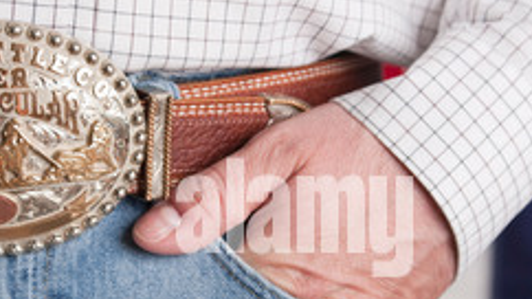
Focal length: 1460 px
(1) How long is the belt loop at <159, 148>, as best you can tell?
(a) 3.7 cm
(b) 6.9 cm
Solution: (a) 3.7 cm
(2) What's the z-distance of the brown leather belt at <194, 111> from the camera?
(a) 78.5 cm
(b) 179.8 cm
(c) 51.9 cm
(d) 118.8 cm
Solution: (c) 51.9 cm
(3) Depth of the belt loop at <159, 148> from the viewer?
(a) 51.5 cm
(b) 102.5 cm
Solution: (a) 51.5 cm
